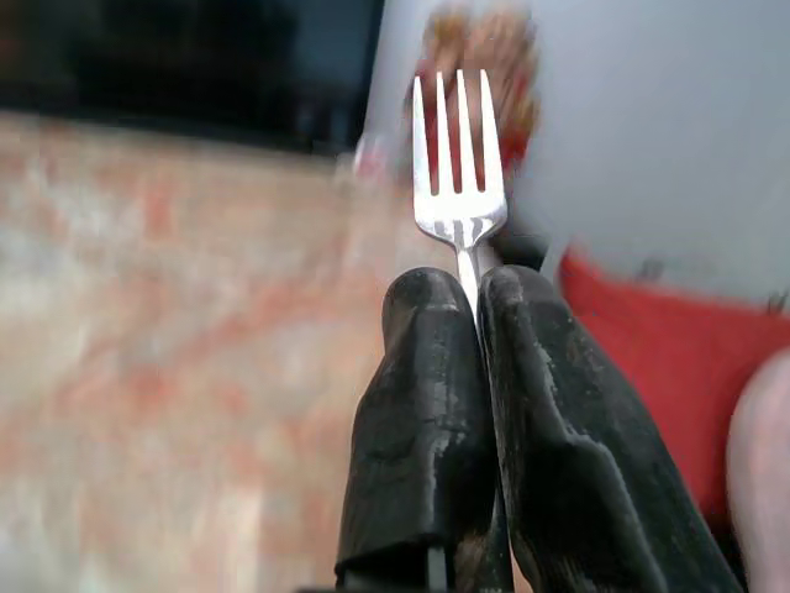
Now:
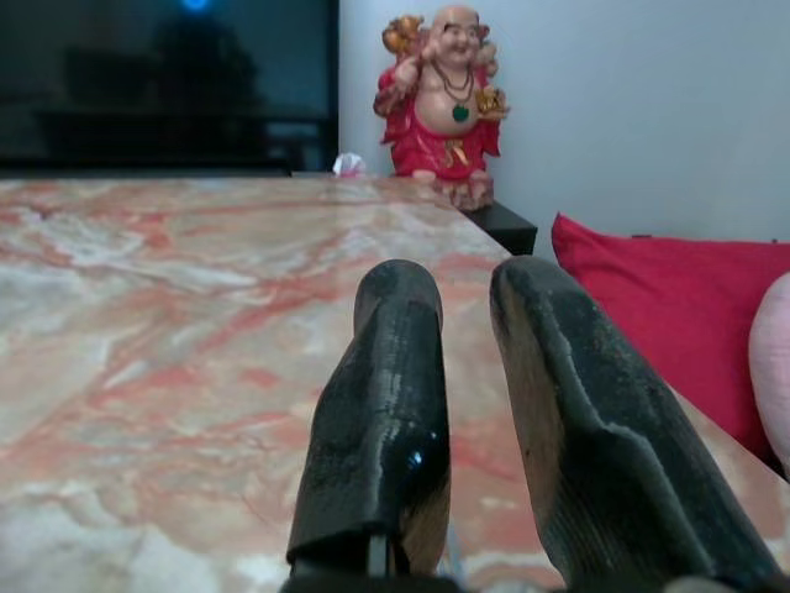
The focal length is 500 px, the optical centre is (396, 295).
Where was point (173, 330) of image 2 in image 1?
[155, 326]
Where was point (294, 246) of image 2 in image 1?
[295, 246]
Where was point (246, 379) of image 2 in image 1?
[217, 396]
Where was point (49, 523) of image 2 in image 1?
out of view
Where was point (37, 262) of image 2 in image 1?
[33, 225]
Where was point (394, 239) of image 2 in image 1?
[399, 250]
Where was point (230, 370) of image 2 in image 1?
[203, 381]
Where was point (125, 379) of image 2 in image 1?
[95, 377]
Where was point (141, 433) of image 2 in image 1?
[100, 442]
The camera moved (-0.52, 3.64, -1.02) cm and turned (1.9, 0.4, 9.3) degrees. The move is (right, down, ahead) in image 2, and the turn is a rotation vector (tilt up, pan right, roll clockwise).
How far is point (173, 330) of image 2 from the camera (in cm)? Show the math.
Match in image 1: (155, 326)
Lens distortion: small
Without the rotation = (155, 326) rotated by (-1.9, -0.4, -9.3) degrees = (159, 382)
Shift in y = 382 - 330 = 52 px
Pixels from centre = 382 - 295 = 87 px
Depth = (focal length · move down - pixels from centre · move ahead) / shift = (500 · 3.64 - 87 · (-1.02)) / 52 = (1820 - (-88.74)) / 52 = 1908.74 / 52 = 36.7 cm
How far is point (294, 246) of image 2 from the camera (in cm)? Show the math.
Match in image 1: (295, 246)
Lens distortion: small
Without the rotation = (295, 246) rotated by (-1.9, -0.4, -9.3) degrees = (286, 280)
Shift in y = 280 - 246 = 34 px
Pixels from centre = 280 - 295 = -15 px
Depth = (focal length · move down - pixels from centre · move ahead) / shift = (500 · 3.64 - (-15) · (-1.02)) / 34 = (1820 - 15.3) / 34 = 1804.7 / 34 = 53.1 cm
